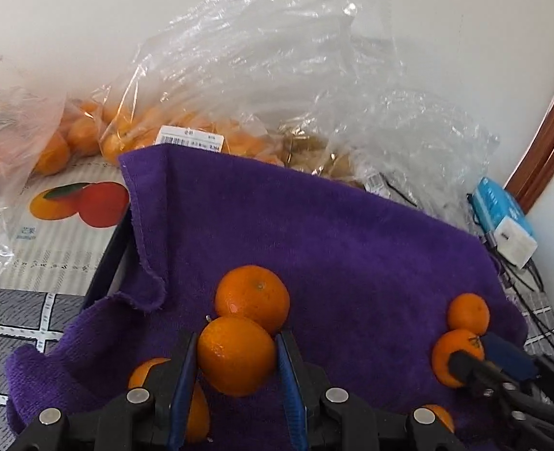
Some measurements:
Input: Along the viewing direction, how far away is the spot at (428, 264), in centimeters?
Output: Somewhere near 25.5 cm.
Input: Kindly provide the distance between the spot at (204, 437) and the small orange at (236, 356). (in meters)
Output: roughly 0.044 m
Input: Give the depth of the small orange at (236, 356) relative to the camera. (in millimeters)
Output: Close to 96 mm.
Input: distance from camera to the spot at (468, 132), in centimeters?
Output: That's 27.9 cm.
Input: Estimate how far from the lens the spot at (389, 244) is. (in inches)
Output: Its depth is about 9.9 in.
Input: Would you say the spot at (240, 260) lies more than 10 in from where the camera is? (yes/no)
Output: No
